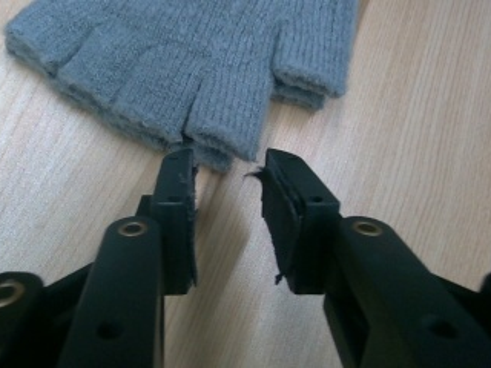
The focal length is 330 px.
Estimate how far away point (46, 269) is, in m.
0.11
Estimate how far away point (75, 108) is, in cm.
12.3
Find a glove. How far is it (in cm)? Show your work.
Location: (177, 69)
Edge pixels: (54, 85), (344, 85)
Size in the image = 344 - 54 = 290 px
Physical size ~ 10.7 cm
Distance from the camera = focal length * physical size / size in the image = 330 * 10.7 / 290 = 12.2 cm
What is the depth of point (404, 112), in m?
0.14
